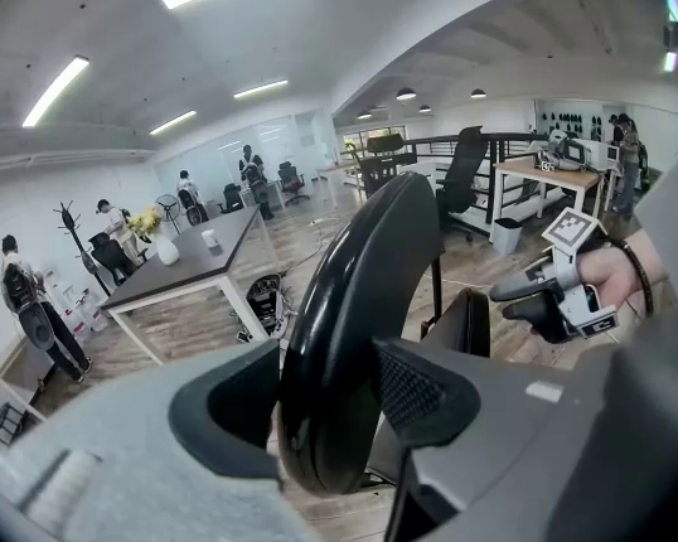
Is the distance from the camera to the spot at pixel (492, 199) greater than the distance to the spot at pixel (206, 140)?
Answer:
No
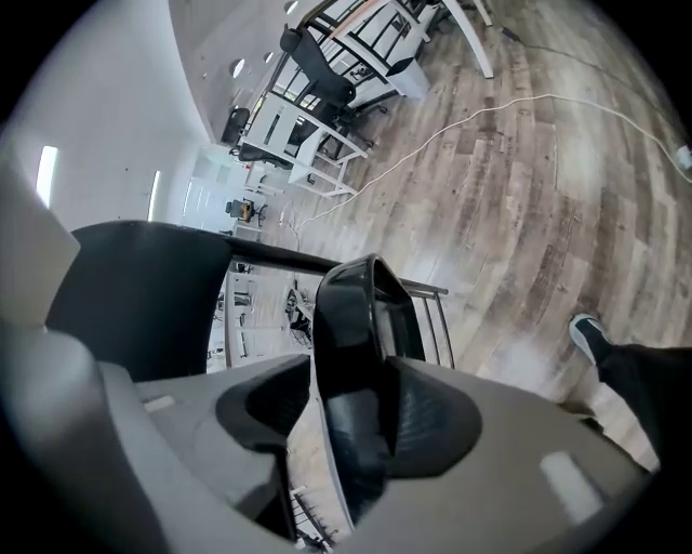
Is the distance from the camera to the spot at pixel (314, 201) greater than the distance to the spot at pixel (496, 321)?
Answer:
Yes
